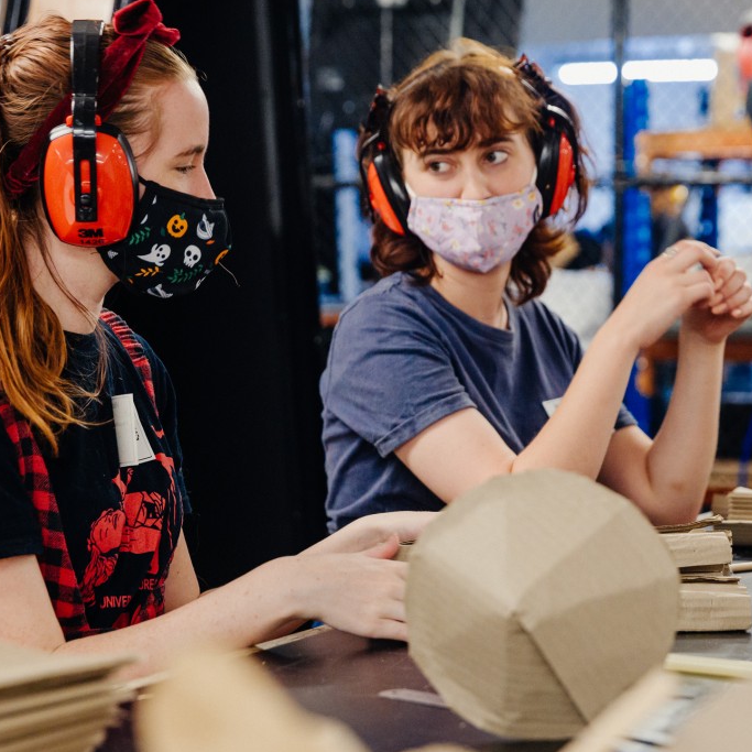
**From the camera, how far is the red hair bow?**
The camera is 143cm from the red hair bow.

